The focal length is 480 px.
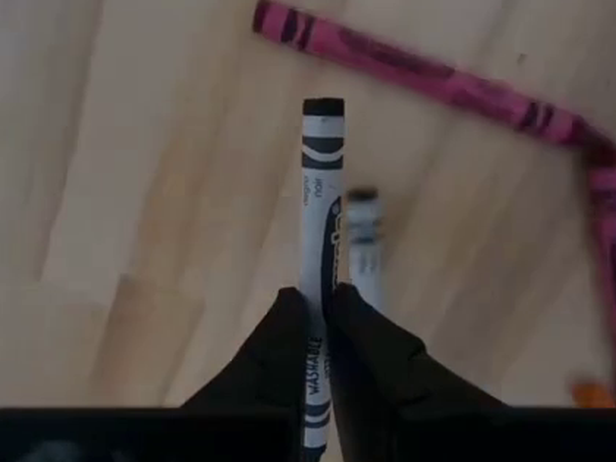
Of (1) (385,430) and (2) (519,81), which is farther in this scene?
(2) (519,81)

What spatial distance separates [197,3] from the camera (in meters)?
0.11

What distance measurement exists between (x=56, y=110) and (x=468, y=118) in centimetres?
10.4

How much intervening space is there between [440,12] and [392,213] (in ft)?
0.16

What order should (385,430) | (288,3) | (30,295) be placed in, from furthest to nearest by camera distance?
(30,295) > (288,3) > (385,430)

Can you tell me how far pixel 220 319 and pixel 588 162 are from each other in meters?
0.10

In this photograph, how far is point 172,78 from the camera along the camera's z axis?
116 millimetres

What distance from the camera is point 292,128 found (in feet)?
0.39

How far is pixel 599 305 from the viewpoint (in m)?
0.14

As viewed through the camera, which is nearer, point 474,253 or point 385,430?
point 385,430

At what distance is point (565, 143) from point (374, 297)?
61 mm

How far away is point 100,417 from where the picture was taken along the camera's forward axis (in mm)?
33

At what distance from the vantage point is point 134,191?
0.409 ft

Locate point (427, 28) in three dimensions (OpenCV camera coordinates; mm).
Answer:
(28, -48, 113)

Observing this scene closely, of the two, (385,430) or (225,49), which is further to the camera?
(225,49)

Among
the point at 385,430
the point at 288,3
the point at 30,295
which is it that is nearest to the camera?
the point at 385,430

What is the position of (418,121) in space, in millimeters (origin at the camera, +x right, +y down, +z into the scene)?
(27, -27, 120)

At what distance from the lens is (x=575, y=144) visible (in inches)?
4.67

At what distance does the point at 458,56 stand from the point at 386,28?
0.02 meters

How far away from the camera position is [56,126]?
11.9 centimetres

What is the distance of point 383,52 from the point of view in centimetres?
11.1

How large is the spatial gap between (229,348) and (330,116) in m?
0.08

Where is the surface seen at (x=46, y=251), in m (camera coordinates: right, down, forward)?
(-0.074, 0.006, 0.129)
